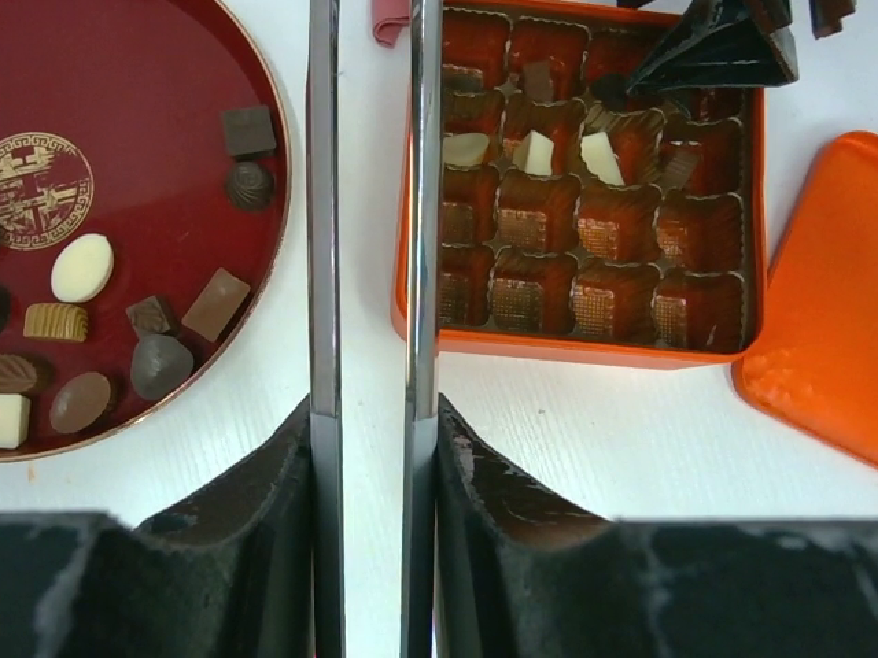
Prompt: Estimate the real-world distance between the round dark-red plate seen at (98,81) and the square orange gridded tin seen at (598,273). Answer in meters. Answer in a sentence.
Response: The distance separating the round dark-red plate seen at (98,81) and the square orange gridded tin seen at (598,273) is roughly 0.309 m.

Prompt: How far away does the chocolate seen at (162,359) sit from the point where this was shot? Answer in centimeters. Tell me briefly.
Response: The chocolate seen at (162,359) sits 30.7 cm from the camera.

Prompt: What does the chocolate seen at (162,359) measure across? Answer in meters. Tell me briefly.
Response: The chocolate seen at (162,359) has a width of 0.034 m.

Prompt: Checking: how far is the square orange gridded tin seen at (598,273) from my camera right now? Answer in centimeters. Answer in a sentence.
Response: From the viewpoint of this photo, the square orange gridded tin seen at (598,273) is 32.3 cm away.

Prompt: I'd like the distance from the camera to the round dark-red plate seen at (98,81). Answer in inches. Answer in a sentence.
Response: The z-distance from the camera to the round dark-red plate seen at (98,81) is 13.6 in.

